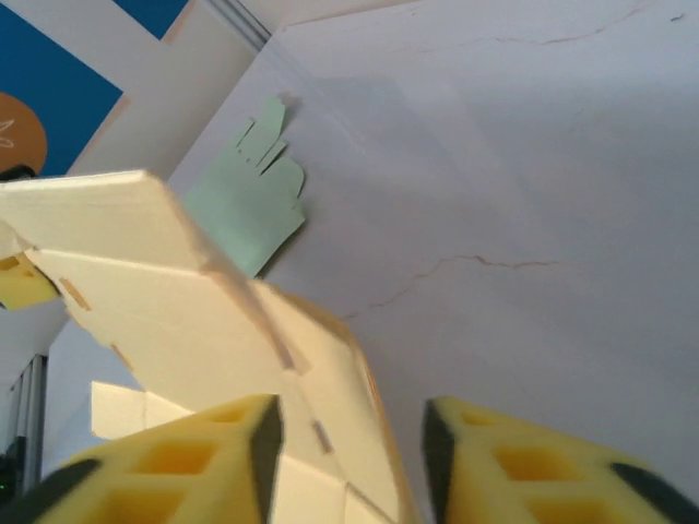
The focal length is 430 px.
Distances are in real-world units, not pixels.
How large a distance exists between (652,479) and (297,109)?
529 mm

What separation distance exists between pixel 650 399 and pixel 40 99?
84.9cm

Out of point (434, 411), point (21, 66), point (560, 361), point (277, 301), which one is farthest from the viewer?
point (21, 66)

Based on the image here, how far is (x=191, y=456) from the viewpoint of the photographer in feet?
0.236

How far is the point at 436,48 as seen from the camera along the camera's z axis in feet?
1.274

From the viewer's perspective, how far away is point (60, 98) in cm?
68.7

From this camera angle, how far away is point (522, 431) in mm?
73

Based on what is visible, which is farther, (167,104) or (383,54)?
(167,104)

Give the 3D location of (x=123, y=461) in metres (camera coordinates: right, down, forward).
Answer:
(-0.033, 0.030, 0.063)

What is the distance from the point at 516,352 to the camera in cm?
21.2

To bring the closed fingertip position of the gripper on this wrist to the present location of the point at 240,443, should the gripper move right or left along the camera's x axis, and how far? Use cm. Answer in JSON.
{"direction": "left", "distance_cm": 1.8}

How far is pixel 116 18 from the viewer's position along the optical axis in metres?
0.689

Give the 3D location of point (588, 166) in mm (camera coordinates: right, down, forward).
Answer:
(132, -52, 233)

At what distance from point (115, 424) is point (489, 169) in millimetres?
289

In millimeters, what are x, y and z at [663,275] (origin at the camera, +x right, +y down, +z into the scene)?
(137, 6, 185)

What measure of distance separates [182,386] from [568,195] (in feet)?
0.742

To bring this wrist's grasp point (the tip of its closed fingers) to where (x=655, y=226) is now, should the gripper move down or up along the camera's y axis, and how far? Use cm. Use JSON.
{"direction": "up", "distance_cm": 5.0}

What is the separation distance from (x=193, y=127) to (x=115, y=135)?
0.446 ft

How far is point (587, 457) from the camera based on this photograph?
0.064 m

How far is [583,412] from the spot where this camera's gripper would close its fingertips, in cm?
13.5

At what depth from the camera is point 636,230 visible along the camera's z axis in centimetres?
20.1

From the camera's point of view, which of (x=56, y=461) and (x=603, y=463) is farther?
(x=56, y=461)

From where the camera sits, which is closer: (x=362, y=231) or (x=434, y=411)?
(x=434, y=411)

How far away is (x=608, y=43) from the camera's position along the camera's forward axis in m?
0.263

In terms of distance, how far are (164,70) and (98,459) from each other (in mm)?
829

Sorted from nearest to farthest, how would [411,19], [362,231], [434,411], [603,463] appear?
[603,463] → [434,411] → [362,231] → [411,19]

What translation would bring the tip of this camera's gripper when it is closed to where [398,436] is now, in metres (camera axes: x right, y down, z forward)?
(0.026, 0.061, 0.138)
